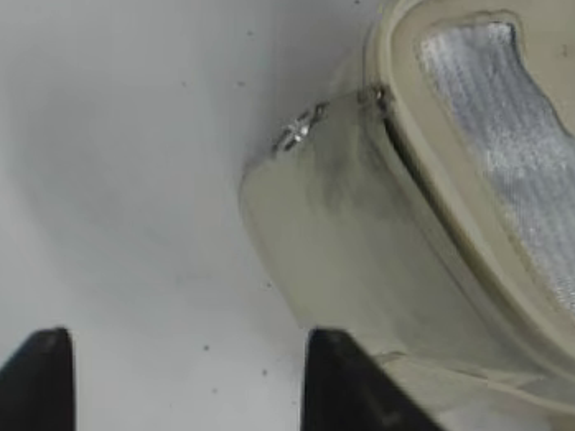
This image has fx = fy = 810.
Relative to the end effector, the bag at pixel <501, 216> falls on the right.
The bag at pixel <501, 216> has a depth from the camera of 25.3 centimetres.
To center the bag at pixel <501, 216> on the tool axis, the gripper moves 9.9 centimetres right and 2.8 centimetres down.
